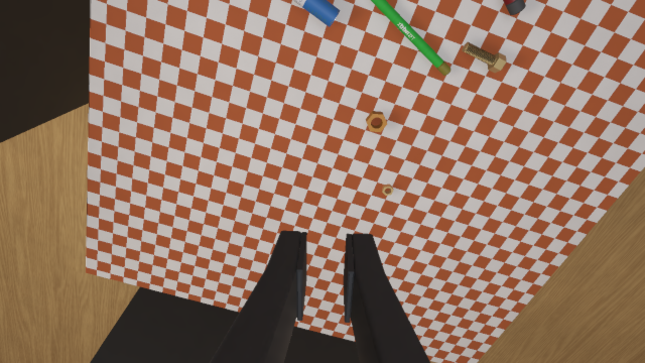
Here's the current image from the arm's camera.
Tell me the along-axis distance from the gripper's tips to the pen near (412, 35). Round it.
Answer: approximately 19 cm
Left or right of the gripper: the bolt?
Answer: right
Is it an upward or downward move in the gripper's image to point at the pen near (412, 35)?
Answer: up
